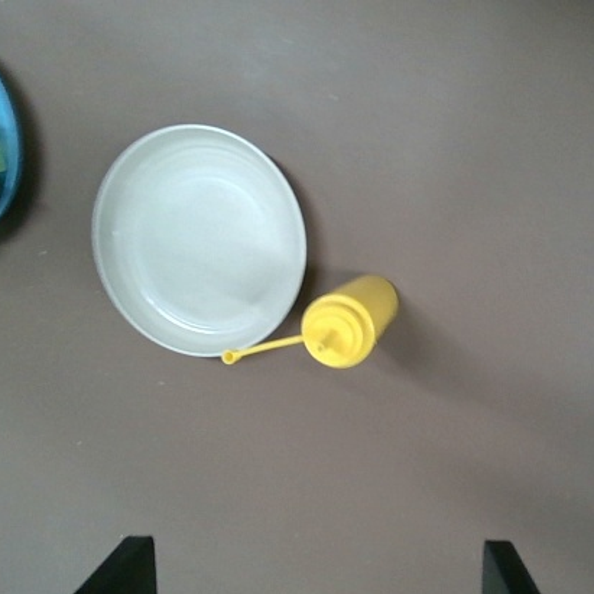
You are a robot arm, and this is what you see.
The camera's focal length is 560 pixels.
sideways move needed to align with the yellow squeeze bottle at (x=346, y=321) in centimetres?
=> 0.4cm to the right, approximately.
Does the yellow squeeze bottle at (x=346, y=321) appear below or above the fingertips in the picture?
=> In the picture, the yellow squeeze bottle at (x=346, y=321) is above the fingertips.
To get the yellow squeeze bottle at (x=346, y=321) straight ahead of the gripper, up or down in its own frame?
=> You'd move up.
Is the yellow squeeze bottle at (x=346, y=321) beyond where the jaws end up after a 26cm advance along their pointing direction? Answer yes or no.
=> no
